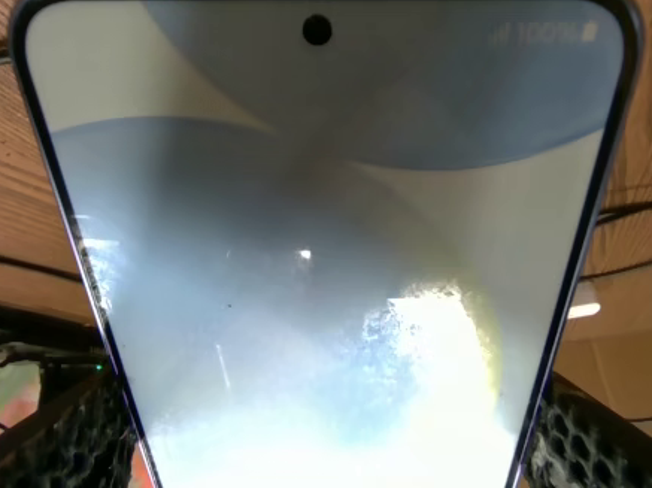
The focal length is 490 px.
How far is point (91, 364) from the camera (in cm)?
47.8
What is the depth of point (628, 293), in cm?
56.2
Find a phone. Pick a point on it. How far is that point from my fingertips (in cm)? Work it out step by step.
Where the fingertips would meet: at (335, 392), depth: about 9.5 cm
Phone: at (327, 138), depth: about 6.2 cm
Forward = object depth - fingertip depth = 6.2 - 9.5 = -3.3 cm
Right of the fingertips: about -0.1 cm
Down from the fingertips: about -4.4 cm
Distance = sqrt(forward^2 + right^2 + down^2) = sqrt((-3.3)^2 + (-0.1)^2 + (-4.4)^2) = 5.5 cm
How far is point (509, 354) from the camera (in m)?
0.08
